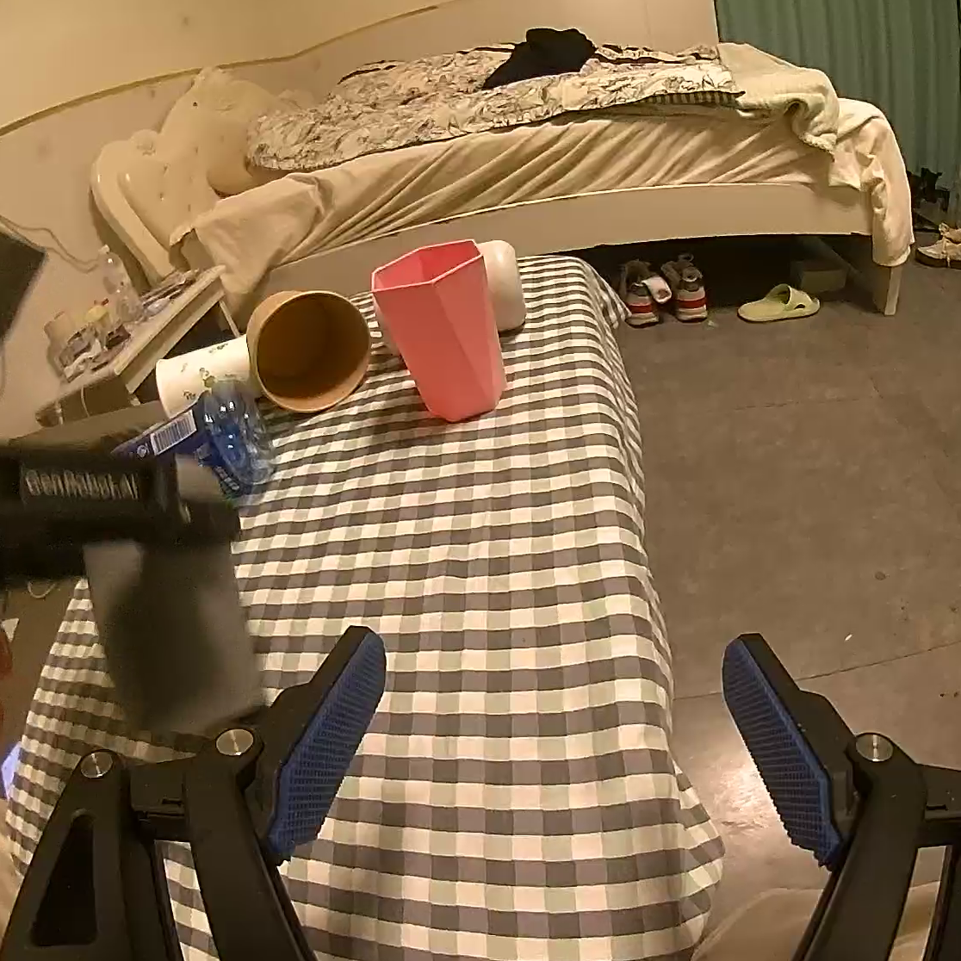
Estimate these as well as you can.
Adding atmospheric haze in post, where far objects fade toward gray, which of the pink cup located at (434, 306) or the brown paper cup located at (309, 341) would keep more of its original color?
(a) the brown paper cup
(b) the pink cup
Answer: b
To bring the camera into contact with one of the pink cup located at (434, 306) or the brown paper cup located at (309, 341), which needs more travel?
(a) the pink cup
(b) the brown paper cup
Answer: b
